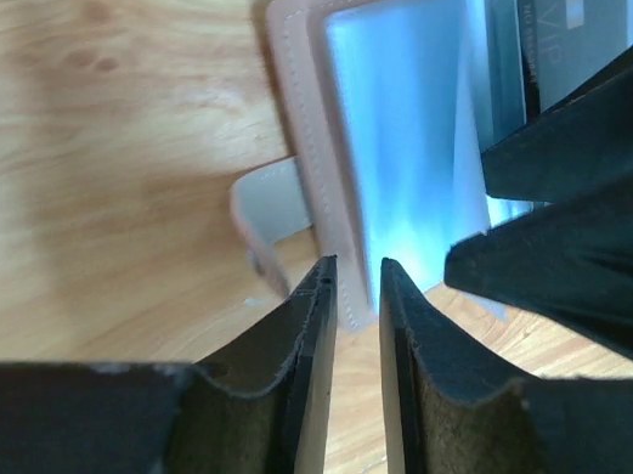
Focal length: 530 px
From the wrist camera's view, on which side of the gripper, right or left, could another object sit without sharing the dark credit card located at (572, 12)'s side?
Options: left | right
left
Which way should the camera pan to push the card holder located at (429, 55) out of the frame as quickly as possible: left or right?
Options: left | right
left
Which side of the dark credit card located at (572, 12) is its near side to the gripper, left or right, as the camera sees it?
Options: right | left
left
